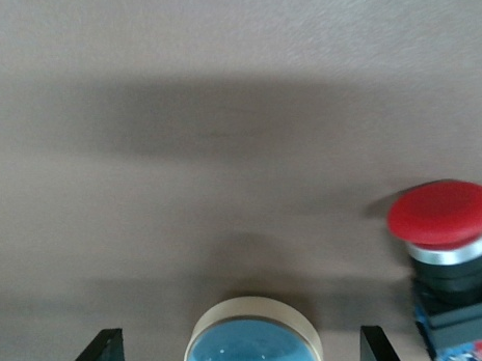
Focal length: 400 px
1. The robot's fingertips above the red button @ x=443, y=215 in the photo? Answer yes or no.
no
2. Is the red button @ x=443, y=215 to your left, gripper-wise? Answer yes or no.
no
